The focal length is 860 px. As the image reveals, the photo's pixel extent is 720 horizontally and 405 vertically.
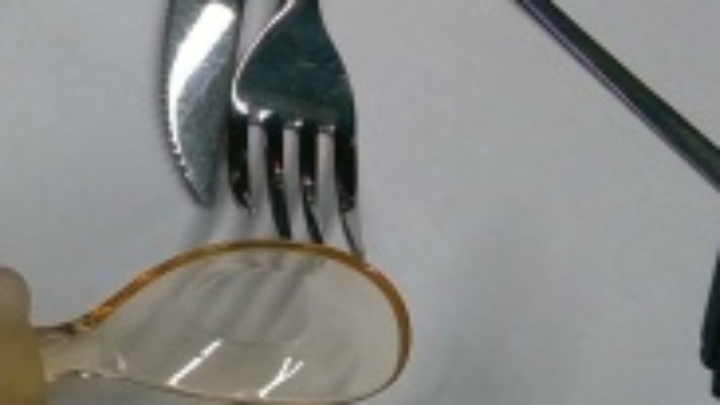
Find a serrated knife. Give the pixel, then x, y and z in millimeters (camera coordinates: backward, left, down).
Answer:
(206, 5), at (-170, 31, -40)

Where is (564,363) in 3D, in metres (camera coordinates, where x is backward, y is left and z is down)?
(-0.148, -0.032, 0.026)

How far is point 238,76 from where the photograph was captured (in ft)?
0.53

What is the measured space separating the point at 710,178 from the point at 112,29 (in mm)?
121

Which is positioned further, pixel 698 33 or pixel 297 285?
pixel 698 33

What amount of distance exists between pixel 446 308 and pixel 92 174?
2.56 inches

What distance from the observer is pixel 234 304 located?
134 millimetres

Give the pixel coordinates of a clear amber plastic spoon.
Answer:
[245, 328]

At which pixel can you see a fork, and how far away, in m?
[293, 64], 0.167 m

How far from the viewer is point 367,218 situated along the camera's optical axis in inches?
6.10

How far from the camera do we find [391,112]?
171 mm

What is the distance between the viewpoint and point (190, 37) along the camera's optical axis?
0.540ft

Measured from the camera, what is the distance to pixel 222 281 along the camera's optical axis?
13.2 cm

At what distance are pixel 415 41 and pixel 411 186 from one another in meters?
0.04

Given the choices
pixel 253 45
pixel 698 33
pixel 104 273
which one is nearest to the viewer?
pixel 104 273

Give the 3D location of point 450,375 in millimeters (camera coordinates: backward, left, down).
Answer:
(-142, -13, 27)

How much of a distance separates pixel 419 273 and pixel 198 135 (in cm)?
4.6

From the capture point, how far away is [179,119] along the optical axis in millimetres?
154

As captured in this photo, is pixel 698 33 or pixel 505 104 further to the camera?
pixel 698 33

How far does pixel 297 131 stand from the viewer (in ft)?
0.52
